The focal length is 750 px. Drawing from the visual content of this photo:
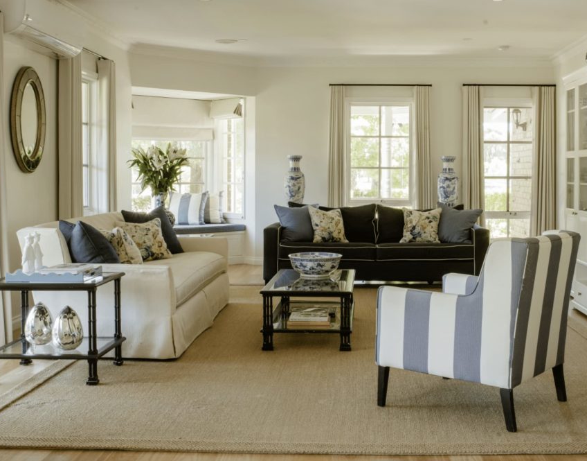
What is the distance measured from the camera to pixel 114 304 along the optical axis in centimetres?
443

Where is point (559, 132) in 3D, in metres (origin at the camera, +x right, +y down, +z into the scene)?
(3.24, -1.19, 9.22)

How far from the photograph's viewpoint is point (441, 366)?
3.44m

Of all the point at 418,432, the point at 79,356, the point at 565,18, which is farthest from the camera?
the point at 565,18

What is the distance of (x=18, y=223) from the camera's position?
5.70 meters

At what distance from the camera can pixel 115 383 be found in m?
4.05

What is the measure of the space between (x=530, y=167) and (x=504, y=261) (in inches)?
258

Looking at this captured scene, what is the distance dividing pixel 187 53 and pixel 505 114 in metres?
4.01

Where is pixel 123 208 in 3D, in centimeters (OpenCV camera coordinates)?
(-191, -25, 837)

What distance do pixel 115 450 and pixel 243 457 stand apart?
0.53 metres

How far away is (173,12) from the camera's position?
676 cm

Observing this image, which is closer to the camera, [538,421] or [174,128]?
[538,421]

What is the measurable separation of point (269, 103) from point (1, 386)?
20.2 ft

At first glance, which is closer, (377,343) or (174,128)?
(377,343)

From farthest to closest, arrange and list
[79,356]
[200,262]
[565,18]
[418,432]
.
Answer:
[565,18] > [200,262] > [79,356] > [418,432]

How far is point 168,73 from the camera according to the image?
8.84 metres

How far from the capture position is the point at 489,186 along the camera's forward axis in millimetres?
9470

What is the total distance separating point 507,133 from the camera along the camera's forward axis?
31.0 ft

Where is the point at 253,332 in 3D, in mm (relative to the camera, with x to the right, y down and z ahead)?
(-292, 746, 5479)

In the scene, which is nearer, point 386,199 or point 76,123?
point 76,123

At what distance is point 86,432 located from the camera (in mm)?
3237

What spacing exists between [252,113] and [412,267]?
3.24m

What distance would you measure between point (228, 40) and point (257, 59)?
1.26 meters
